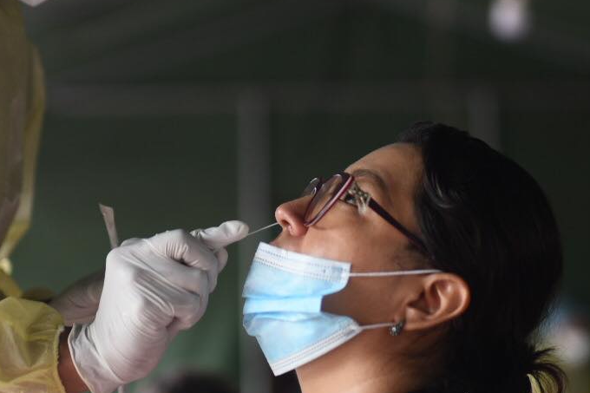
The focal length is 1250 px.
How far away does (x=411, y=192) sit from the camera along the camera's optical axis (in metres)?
1.64

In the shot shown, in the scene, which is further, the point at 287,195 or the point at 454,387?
the point at 287,195

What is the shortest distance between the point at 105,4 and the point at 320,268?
12.9 ft

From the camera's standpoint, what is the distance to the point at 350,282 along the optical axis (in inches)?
62.9

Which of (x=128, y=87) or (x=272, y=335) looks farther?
(x=128, y=87)

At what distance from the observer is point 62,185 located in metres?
6.89

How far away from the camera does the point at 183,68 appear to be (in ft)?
24.0

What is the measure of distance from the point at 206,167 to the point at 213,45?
73 cm

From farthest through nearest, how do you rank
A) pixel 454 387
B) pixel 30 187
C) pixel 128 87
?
pixel 128 87, pixel 30 187, pixel 454 387

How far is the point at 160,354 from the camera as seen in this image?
1461 millimetres

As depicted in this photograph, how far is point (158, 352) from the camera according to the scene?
141 centimetres

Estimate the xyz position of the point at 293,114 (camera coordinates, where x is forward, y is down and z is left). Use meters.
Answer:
(7.51, -0.50, 0.01)

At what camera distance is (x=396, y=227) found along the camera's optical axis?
1.62m

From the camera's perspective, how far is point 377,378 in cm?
160

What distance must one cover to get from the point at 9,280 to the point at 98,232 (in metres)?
3.15

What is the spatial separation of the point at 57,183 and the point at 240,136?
1176 mm

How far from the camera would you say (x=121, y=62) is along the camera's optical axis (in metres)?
7.08

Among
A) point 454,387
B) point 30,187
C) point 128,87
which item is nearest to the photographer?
point 454,387

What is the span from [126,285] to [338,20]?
612 cm

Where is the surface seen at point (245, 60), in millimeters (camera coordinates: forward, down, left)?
(7368, -805, 290)

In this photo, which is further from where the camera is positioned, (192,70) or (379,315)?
(192,70)

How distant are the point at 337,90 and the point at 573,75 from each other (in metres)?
1.56

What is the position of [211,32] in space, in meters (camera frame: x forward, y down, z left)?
(6.98, -0.92, 0.47)
